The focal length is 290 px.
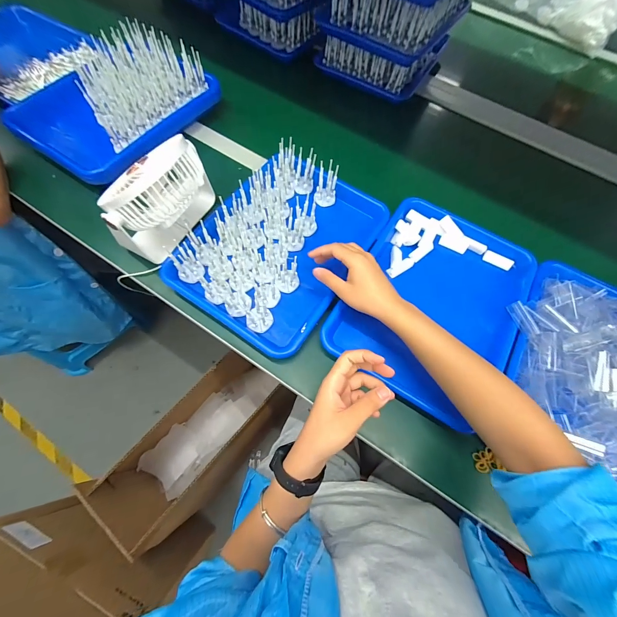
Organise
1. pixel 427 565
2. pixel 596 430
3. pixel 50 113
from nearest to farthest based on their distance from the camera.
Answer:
pixel 427 565
pixel 596 430
pixel 50 113

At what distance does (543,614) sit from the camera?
8.08 inches

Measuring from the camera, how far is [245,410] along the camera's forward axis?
0.864 metres

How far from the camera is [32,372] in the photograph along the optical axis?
3.400 ft

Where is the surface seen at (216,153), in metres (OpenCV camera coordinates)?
(-0.180, -0.304, 0.562)

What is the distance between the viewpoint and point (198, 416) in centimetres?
87.0

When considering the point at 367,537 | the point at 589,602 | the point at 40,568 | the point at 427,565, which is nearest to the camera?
the point at 589,602

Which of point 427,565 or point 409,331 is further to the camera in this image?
point 409,331

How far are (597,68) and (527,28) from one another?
39.4 cm

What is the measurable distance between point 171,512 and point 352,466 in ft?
1.234

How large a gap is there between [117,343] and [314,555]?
1168 mm

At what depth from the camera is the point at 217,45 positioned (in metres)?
0.901

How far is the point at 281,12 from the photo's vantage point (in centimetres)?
60.6

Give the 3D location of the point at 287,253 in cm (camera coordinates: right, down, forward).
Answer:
(-3.4, -9.2, 47.2)

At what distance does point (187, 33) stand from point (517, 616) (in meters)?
1.374

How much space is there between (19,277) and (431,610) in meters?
0.893

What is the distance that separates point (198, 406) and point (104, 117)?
744 mm

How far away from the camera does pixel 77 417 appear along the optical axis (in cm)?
104.9

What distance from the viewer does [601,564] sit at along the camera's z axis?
0.196 metres

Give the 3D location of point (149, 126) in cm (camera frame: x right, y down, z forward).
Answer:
(-29.5, -33.8, 53.0)

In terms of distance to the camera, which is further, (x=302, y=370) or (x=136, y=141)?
(x=136, y=141)

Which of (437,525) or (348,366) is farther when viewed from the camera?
(437,525)

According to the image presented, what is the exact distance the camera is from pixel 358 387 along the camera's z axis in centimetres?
34.7
